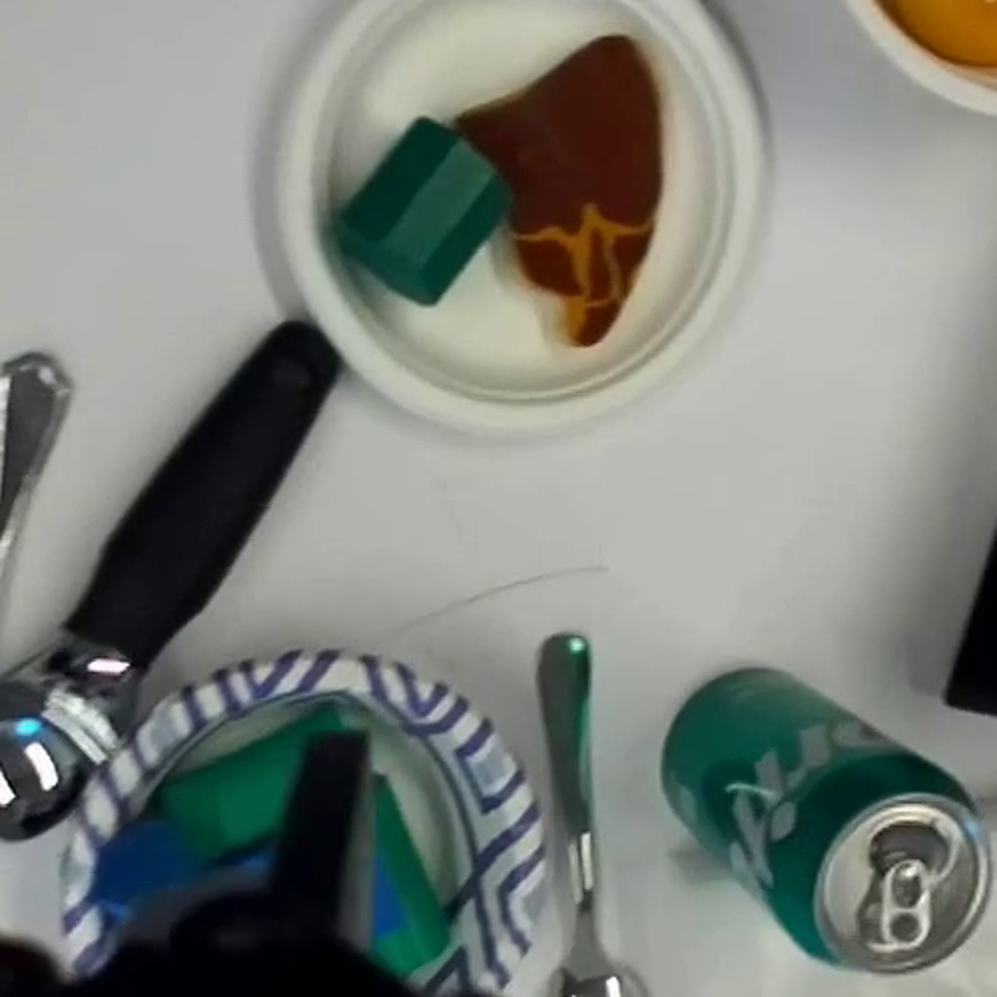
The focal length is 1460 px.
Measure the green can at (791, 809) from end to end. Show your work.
Actual size ≈ 11.9 cm
Endpoints: (668, 733), (976, 924)
Apparent size = √((976 - 668)² + (924 - 733)²) = 362 px
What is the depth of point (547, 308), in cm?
45.9
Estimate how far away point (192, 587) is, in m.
0.436
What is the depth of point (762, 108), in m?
0.463
